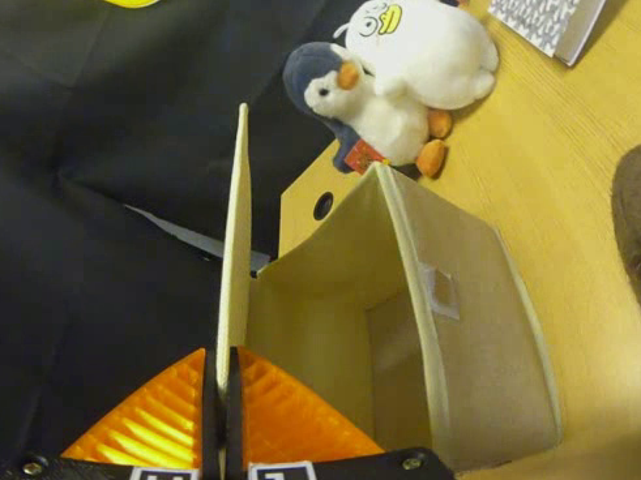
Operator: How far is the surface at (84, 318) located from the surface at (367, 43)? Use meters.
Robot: 0.797 meters
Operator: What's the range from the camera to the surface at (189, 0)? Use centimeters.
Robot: 63.8 centimeters
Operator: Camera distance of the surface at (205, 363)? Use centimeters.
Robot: 13.2 centimeters
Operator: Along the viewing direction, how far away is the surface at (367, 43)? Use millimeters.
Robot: 456 millimeters
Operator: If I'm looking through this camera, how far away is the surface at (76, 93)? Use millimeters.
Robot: 761 millimeters
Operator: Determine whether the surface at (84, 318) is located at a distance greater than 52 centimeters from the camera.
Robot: yes
